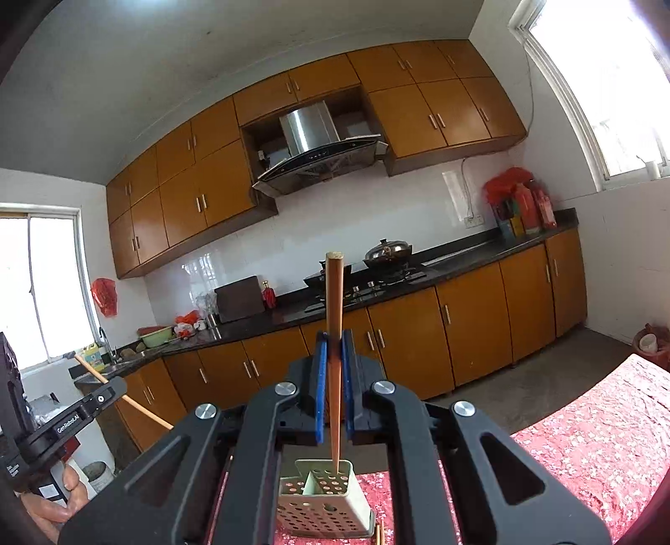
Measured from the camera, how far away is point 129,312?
6.147 feet

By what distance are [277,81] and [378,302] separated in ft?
5.611

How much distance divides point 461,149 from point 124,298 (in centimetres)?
311.3

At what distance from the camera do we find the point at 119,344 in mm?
1634

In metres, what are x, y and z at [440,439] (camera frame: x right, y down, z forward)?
(0.033, 0.052, 0.064)

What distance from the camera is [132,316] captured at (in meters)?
1.891

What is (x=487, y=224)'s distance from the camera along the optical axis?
176.5 centimetres

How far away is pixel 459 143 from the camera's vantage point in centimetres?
141.1

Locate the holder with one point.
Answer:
[340, 509]

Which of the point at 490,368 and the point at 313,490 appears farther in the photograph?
the point at 490,368

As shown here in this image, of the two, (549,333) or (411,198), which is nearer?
(549,333)

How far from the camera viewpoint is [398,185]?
6.038ft

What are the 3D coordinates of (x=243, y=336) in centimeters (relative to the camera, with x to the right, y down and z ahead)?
(-54.4, 38.3, 145.2)

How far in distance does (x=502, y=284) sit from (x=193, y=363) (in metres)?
2.026

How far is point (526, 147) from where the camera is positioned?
1428mm

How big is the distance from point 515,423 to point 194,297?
100.54 inches

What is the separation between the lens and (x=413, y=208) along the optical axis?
6.026 ft

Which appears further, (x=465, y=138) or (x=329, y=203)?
(x=329, y=203)
